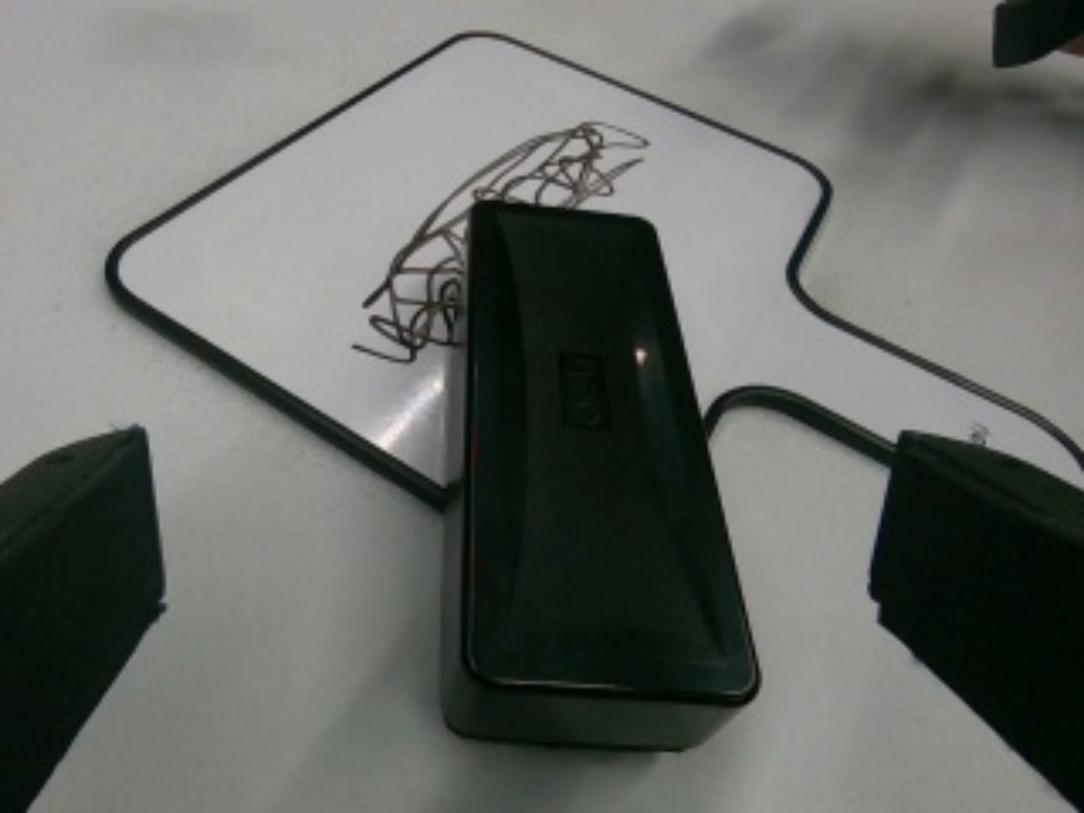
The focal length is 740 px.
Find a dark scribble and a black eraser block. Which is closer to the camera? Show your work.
Dark scribble: pixel (557, 171), depth ≈ 25.2 cm
Black eraser block: pixel (597, 652), depth ≈ 12.1 cm
Compare the depths: 12.1 < 25.2
Closer: black eraser block
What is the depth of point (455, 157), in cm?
25.0
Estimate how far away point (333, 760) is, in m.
0.133
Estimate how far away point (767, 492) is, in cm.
18.1
